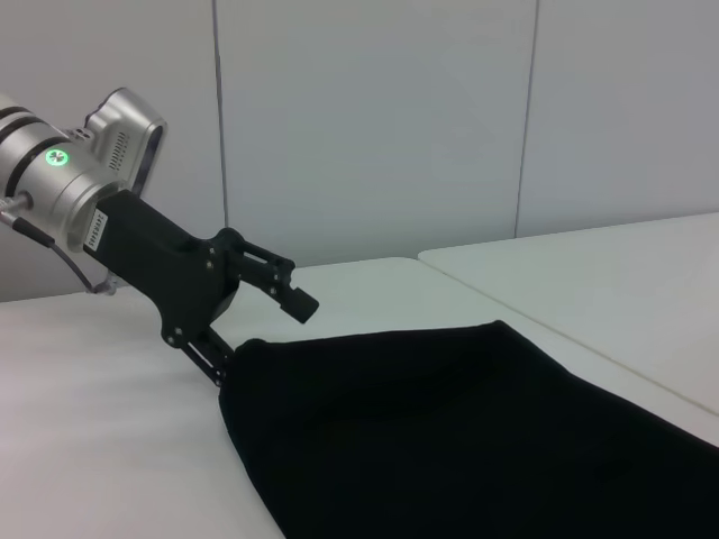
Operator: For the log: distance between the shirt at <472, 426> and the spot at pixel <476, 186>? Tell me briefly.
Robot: Around 512 millimeters.
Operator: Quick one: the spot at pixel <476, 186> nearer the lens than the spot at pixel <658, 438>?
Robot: no
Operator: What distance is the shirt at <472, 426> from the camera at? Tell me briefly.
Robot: 438 millimeters.
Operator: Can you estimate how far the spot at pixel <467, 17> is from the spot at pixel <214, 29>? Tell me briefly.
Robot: It's about 304 millimeters.
